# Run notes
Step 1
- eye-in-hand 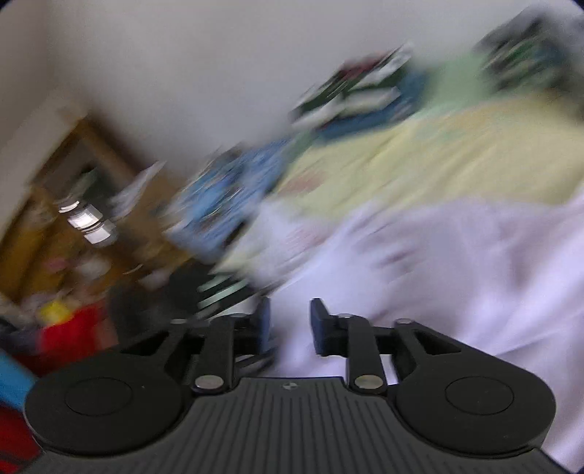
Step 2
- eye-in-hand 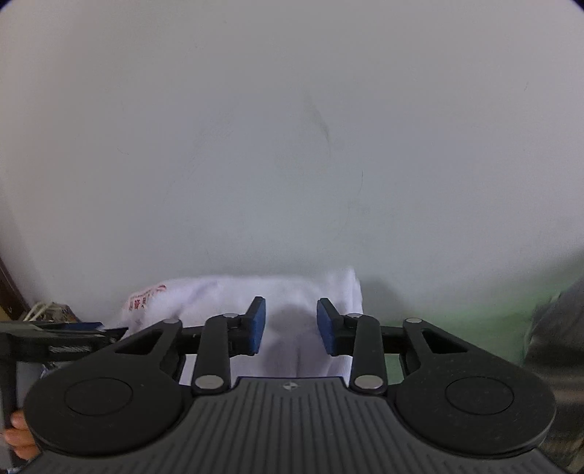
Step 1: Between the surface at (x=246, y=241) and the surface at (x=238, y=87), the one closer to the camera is the surface at (x=246, y=241).
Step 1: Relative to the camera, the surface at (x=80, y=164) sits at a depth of 189.3 centimetres.
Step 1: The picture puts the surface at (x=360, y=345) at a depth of 7.6 centimetres.
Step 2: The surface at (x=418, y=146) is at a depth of 18.2 centimetres.
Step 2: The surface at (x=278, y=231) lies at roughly 25.5 centimetres from the camera.
